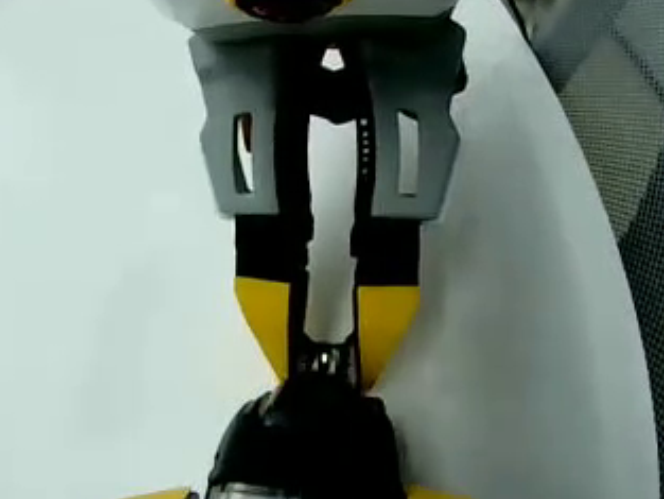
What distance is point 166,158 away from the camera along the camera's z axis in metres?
0.26

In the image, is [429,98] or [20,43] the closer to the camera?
[429,98]

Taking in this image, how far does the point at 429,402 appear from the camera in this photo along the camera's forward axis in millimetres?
173

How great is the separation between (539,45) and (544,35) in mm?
10

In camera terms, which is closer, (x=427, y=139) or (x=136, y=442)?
(x=427, y=139)

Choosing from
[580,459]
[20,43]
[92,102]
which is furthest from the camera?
[20,43]

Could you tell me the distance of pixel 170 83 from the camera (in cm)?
30.7

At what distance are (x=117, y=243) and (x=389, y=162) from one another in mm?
161

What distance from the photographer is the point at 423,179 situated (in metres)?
0.14

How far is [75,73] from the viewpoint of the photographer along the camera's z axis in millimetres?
342

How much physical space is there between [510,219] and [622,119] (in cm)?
12.5

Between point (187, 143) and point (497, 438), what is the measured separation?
236 mm

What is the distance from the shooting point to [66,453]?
0.16 metres

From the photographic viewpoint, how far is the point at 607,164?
0.25m

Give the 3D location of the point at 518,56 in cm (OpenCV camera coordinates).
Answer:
(14.5, -15.2, 30.6)

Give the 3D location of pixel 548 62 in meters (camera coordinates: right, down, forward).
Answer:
(0.174, -0.153, 0.311)

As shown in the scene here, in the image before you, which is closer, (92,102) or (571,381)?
(571,381)

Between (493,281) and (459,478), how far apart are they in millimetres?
92

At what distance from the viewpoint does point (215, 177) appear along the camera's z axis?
0.506 ft

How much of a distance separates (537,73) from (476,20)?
0.09 meters

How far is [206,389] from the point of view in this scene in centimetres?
18.0

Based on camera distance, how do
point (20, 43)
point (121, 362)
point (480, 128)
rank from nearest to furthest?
point (121, 362) < point (480, 128) < point (20, 43)

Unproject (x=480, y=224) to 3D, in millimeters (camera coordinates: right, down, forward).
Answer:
(76, -14, 220)
